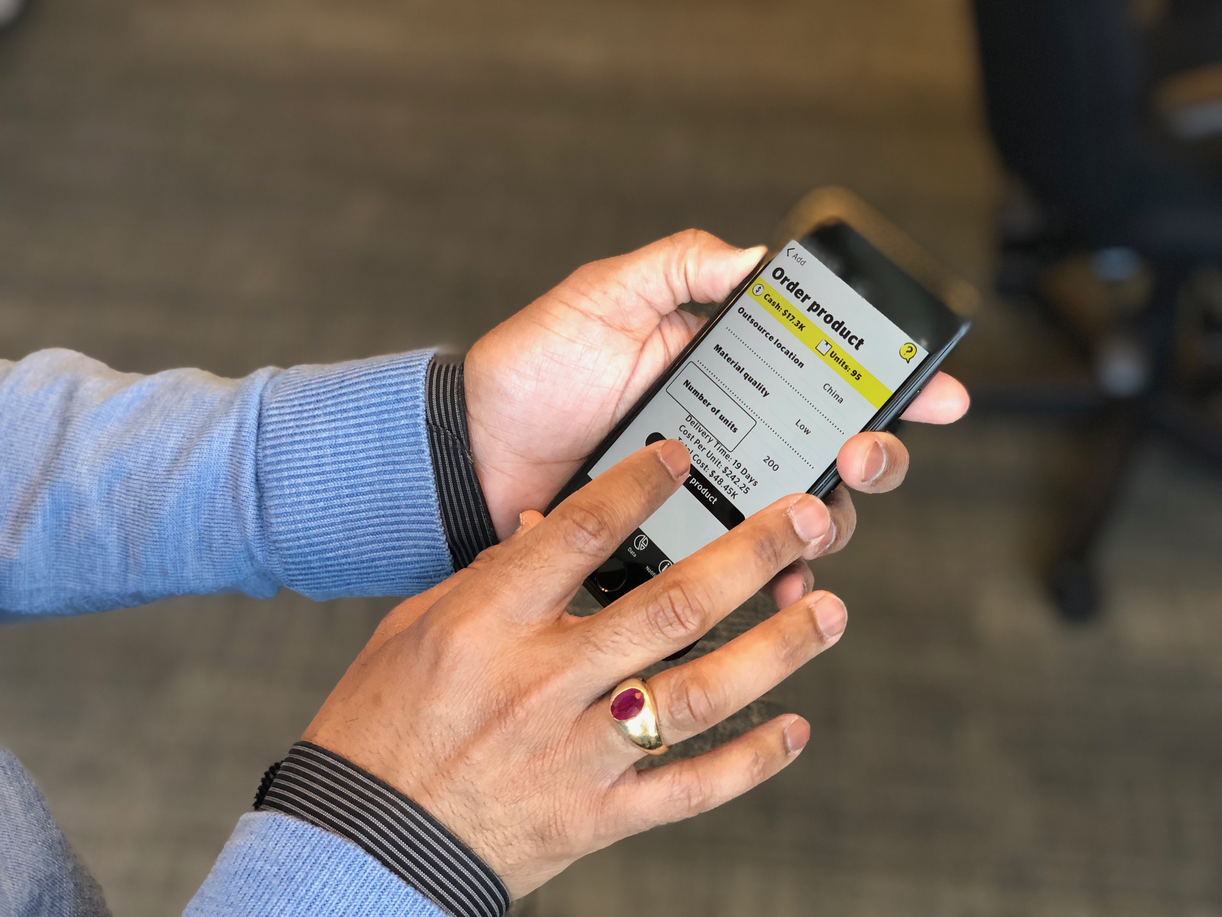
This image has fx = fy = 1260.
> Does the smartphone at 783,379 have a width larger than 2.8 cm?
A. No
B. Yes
B
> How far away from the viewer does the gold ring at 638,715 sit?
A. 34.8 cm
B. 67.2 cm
A
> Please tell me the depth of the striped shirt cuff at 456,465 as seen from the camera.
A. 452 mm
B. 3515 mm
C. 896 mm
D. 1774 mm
A
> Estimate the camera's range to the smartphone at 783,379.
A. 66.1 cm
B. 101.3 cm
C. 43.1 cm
C
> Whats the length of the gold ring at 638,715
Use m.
0.022 m
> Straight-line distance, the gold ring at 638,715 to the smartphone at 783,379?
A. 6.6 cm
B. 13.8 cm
B
